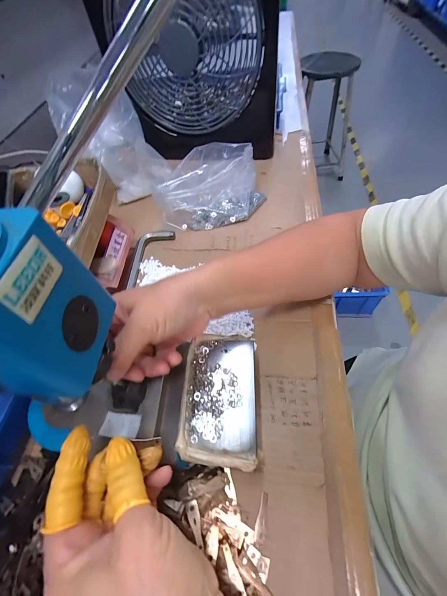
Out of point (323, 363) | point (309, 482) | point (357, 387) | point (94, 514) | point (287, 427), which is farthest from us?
point (357, 387)

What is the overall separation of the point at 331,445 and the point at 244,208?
13.83 inches

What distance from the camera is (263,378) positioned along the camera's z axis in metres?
0.302

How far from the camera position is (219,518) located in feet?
0.768

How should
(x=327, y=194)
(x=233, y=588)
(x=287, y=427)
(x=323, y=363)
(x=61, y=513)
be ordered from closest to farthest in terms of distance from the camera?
1. (x=61, y=513)
2. (x=233, y=588)
3. (x=287, y=427)
4. (x=323, y=363)
5. (x=327, y=194)

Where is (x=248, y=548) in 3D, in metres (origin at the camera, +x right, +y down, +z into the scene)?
(0.020, 0.204, 0.221)

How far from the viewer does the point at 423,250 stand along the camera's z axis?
0.237 m

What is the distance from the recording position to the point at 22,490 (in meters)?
0.267

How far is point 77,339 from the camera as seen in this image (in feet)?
0.439

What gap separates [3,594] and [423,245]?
1.437 ft

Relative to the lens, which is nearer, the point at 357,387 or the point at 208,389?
the point at 208,389

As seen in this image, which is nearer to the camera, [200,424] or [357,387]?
[200,424]

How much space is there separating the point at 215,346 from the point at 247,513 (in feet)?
0.489

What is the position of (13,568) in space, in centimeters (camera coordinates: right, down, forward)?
(-17.0, 21.9, 22.0)

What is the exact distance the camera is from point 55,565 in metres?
0.139

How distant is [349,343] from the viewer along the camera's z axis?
3.601 ft

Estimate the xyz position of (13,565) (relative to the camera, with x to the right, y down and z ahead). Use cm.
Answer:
(-17.2, 21.9, 22.2)

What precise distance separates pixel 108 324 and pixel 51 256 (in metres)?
0.052

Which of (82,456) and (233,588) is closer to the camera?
(82,456)

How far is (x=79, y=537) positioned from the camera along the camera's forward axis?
0.491 ft

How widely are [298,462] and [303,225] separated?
0.237 meters

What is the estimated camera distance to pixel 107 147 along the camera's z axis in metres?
0.438

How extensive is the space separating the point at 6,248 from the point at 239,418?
21.6 cm
